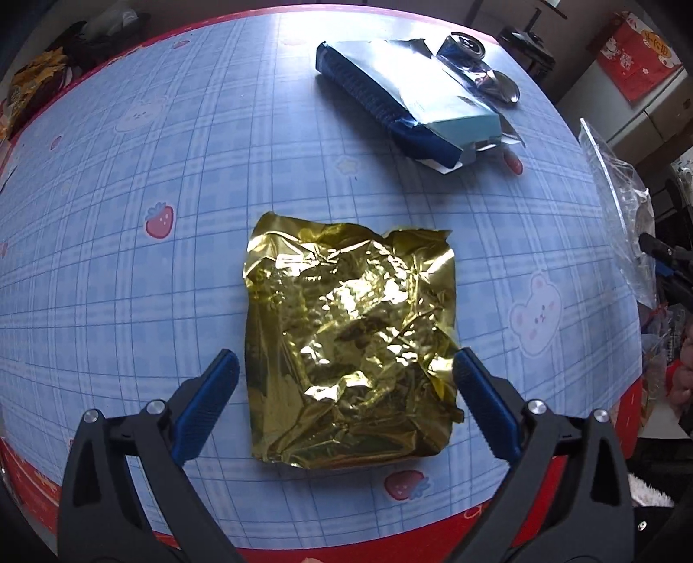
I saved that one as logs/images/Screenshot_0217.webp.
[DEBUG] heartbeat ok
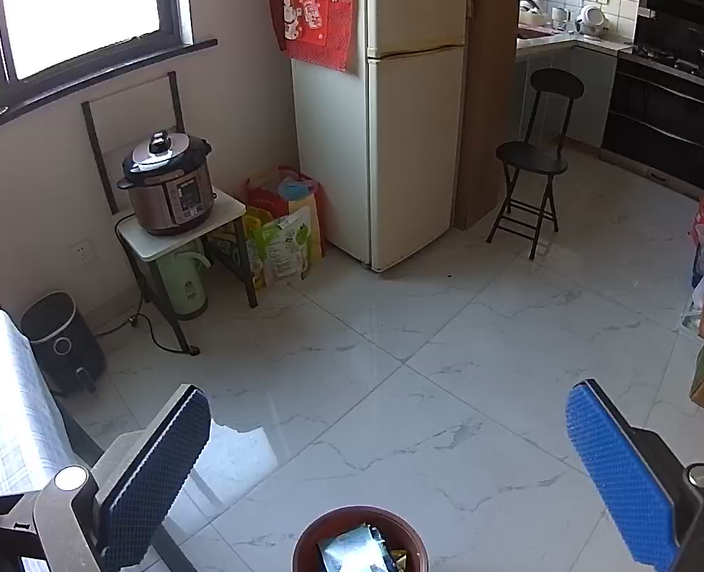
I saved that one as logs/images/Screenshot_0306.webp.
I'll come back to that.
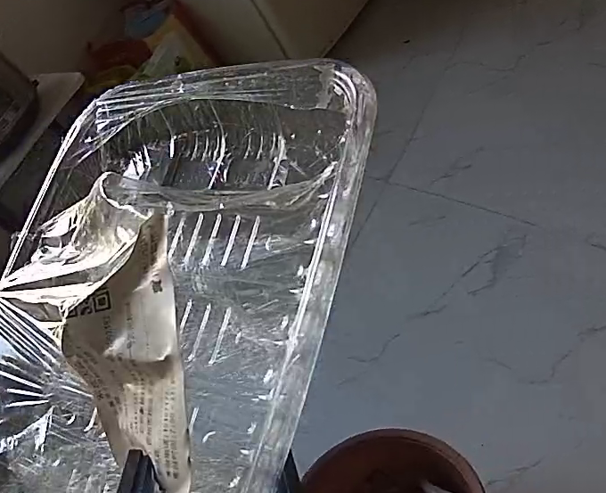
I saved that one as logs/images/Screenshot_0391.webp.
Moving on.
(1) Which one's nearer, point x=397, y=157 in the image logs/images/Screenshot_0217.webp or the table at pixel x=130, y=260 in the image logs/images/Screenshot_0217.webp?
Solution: When point x=397, y=157 in the image logs/images/Screenshot_0217.webp and the table at pixel x=130, y=260 in the image logs/images/Screenshot_0217.webp are compared by distance to the camera, the closer is the table at pixel x=130, y=260 in the image logs/images/Screenshot_0217.webp.
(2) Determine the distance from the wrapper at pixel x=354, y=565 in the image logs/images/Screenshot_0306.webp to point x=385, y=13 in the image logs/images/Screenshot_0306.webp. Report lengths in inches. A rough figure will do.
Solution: The Euclidean distance from the wrapper at pixel x=354, y=565 in the image logs/images/Screenshot_0306.webp to point x=385, y=13 in the image logs/images/Screenshot_0306.webp measures 56 in.
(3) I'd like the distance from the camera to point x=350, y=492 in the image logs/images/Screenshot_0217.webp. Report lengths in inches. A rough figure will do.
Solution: Point x=350, y=492 in the image logs/images/Screenshot_0217.webp sits 5 in from the camera.
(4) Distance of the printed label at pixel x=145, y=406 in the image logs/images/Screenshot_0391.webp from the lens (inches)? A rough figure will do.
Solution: The z-distance from the camera to the printed label at pixel x=145, y=406 in the image logs/images/Screenshot_0391.webp is 4 in.
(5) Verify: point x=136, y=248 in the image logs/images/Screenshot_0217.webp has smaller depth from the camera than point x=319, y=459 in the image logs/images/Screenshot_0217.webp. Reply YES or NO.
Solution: NO
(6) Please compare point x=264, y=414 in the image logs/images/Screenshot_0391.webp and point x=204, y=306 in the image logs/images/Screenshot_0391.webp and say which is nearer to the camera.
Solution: Between point x=264, y=414 in the image logs/images/Screenshot_0391.webp and point x=204, y=306 in the image logs/images/Screenshot_0391.webp, the one that comes first in depth is point x=264, y=414 in the image logs/images/Screenshot_0391.webp.
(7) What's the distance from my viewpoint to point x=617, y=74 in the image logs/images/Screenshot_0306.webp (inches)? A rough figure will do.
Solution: The distance from the camera to point x=617, y=74 in the image logs/images/Screenshot_0306.webp is 87 in.
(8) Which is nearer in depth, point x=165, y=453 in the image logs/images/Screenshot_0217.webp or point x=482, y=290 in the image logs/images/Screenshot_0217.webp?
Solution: Of point x=165, y=453 in the image logs/images/Screenshot_0217.webp and point x=482, y=290 in the image logs/images/Screenshot_0217.webp, the one in front from the camera's view is point x=165, y=453 in the image logs/images/Screenshot_0217.webp.
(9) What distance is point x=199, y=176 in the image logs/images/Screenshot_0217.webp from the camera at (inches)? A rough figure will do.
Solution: In camera coordinates, point x=199, y=176 in the image logs/images/Screenshot_0217.webp has a depth of 6 in.
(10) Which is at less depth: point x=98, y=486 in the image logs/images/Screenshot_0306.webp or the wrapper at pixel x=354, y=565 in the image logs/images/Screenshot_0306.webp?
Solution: Of point x=98, y=486 in the image logs/images/Screenshot_0306.webp and the wrapper at pixel x=354, y=565 in the image logs/images/Screenshot_0306.webp, the lower depth value goes to point x=98, y=486 in the image logs/images/Screenshot_0306.webp.
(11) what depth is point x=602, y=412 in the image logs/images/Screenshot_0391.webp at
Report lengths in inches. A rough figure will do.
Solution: Point x=602, y=412 in the image logs/images/Screenshot_0391.webp is at a depth of 31 in.
